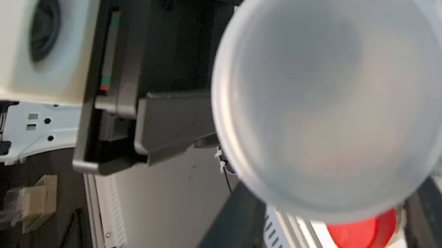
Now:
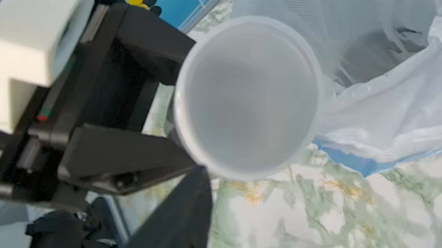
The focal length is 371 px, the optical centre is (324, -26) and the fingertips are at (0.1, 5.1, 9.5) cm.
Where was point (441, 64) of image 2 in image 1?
out of view
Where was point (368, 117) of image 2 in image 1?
out of view
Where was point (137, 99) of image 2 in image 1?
[212, 28]
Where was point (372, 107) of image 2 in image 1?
out of view
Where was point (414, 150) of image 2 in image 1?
out of view
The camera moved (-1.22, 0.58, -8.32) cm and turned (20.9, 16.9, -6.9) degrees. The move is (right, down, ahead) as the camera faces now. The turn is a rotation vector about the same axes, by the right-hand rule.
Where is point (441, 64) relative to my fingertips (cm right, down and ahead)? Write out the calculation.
Match in image 1: out of view, so can't triangulate
Depth ≈ 28.7 cm
Right of the camera ≈ 9.0 cm
Down from the camera ≈ 6.5 cm
From the fingertips = (right, down, depth) - fingertips = (9.0, 6.5, 28.7) - (0.1, 5.1, 9.5) = (8.9, 1.4, 19.2) cm
Between the fingers? no
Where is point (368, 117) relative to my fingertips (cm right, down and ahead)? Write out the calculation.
Match in image 1: out of view, so can't triangulate
Depth ≈ 30.3 cm
Right of the camera ≈ 3.6 cm
Down from the camera ≈ 10.9 cm
From the fingertips = (right, down, depth) - fingertips = (3.6, 10.9, 30.3) - (0.1, 5.1, 9.5) = (3.5, 5.8, 20.8) cm
Between the fingers? no
